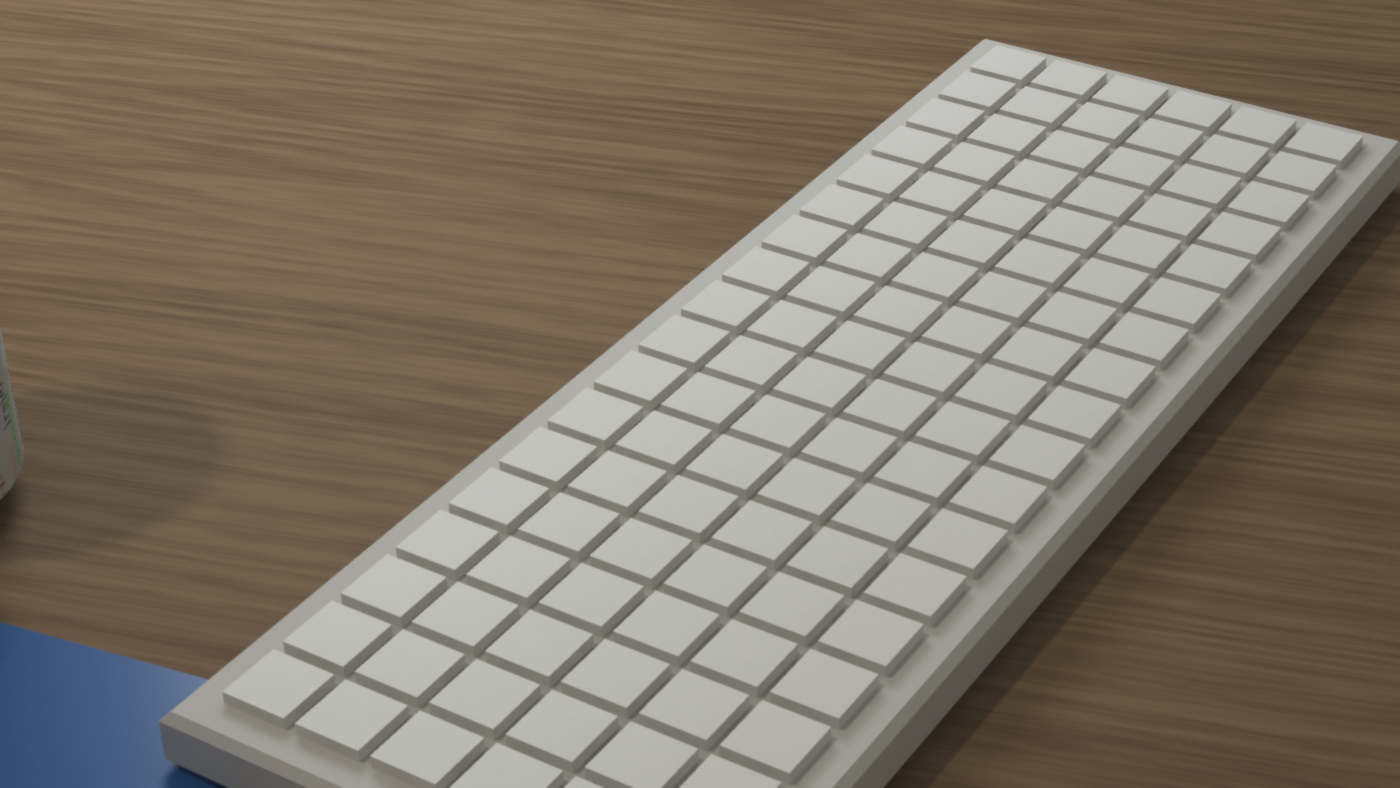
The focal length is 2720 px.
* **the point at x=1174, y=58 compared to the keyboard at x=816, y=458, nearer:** keyboard at x=816, y=458
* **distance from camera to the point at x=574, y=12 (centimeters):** 85.6
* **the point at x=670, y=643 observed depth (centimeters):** 56.1
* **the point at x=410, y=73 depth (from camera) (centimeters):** 82.3
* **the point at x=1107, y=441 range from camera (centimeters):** 62.3
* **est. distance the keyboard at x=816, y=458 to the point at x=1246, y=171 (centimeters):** 17.5
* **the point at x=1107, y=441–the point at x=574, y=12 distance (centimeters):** 29.8
